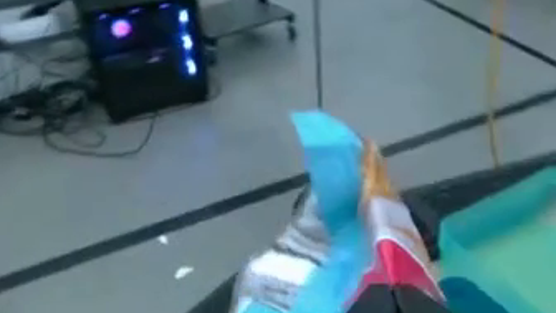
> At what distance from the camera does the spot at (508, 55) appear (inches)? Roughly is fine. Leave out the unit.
116
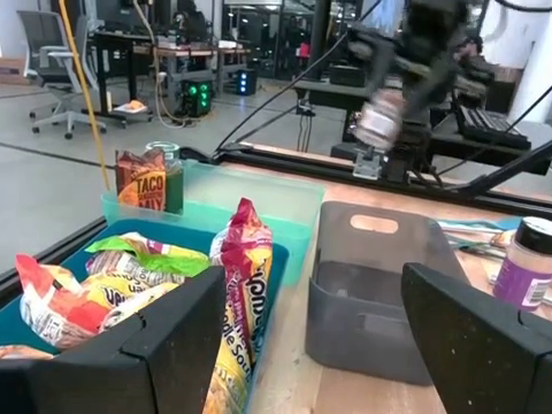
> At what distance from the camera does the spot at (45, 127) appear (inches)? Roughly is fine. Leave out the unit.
155
